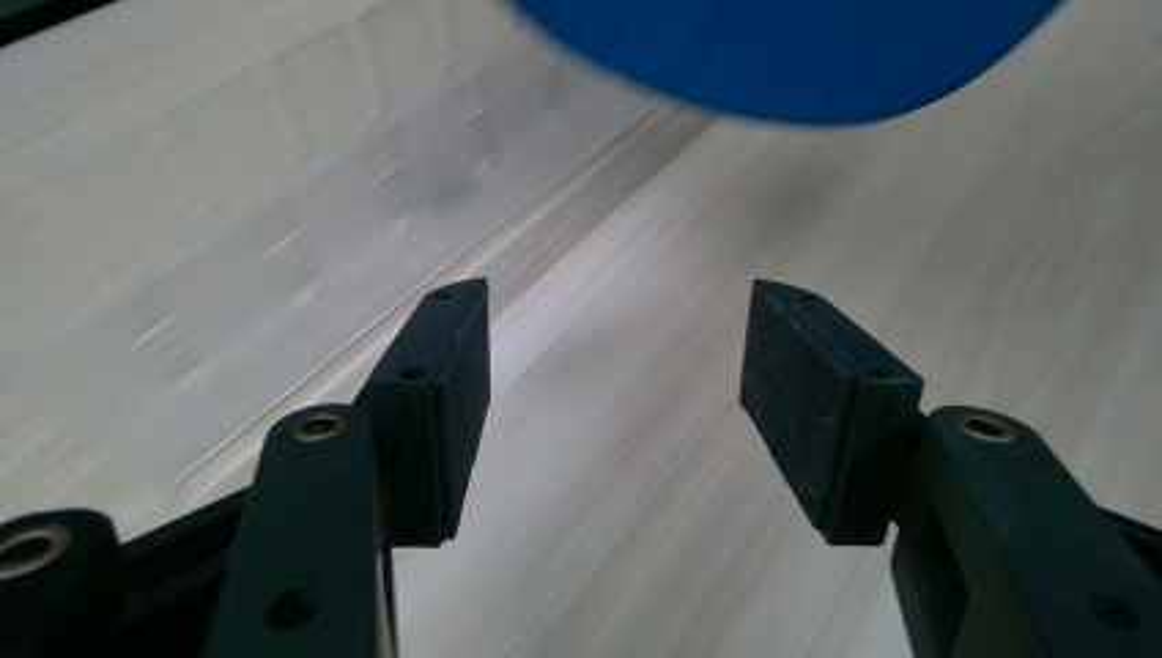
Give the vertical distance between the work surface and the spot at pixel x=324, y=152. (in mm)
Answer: 29
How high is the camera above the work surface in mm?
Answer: 175
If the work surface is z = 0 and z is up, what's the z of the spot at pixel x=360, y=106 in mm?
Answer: 38
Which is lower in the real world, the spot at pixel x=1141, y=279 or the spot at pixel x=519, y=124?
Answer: spot at pixel x=1141, y=279
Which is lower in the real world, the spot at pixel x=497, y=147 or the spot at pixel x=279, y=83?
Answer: spot at pixel x=497, y=147
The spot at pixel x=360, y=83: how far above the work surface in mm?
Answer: 46
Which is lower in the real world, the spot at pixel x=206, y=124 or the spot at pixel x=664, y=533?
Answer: spot at pixel x=664, y=533
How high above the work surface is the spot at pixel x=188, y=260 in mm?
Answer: 21
